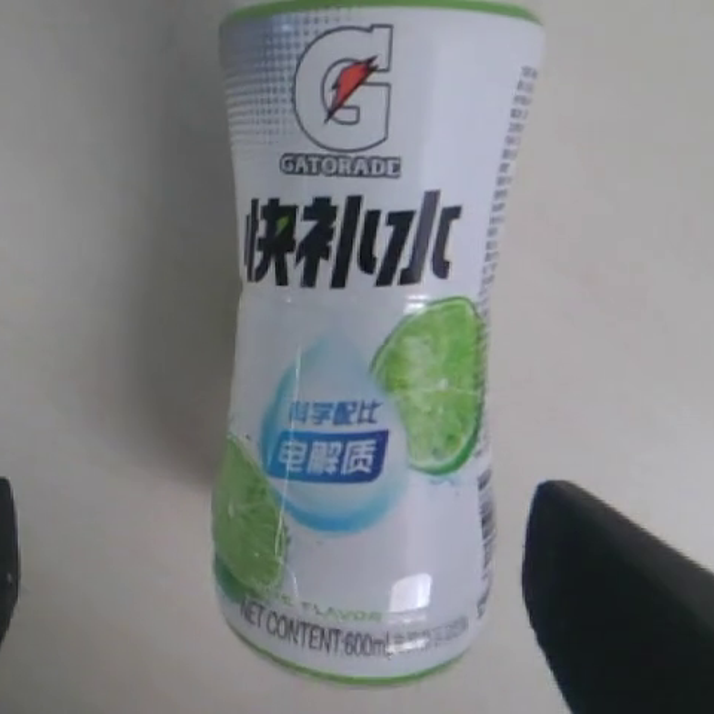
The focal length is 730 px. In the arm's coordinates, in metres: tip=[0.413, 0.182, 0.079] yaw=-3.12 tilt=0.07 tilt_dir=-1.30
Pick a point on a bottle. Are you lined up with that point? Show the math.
Bottle: pixel (369, 342)
Where the gripper would land: (268, 427)
Gap right in the image ≈ 0.019 m
Gap up in the image ≈ 0.021 m
Image right, in the arm's axes = (cos(yaw), sin(yaw)) = (cos(-3.12), sin(-3.12)) = (-1.000, -0.022)
Image up, in the arm's axes = (-sin(yaw), cos(yaw)) = (0.022, -1.000)
Move = gap right · image right + gap up · image up = 0.019 · (-1.000, -0.022) + 0.021 · (0.022, -1.000) = (-0.019, -0.021) m
Target = tip + move = (0.413, 0.182) + (-0.019, -0.021) = (0.394, 0.161) m
Distance to move = √((-0.019)² + (-0.021)²) = 0.028 m
Lined up (within 0.02 m)? 0.028 ≥ 0.02, so no
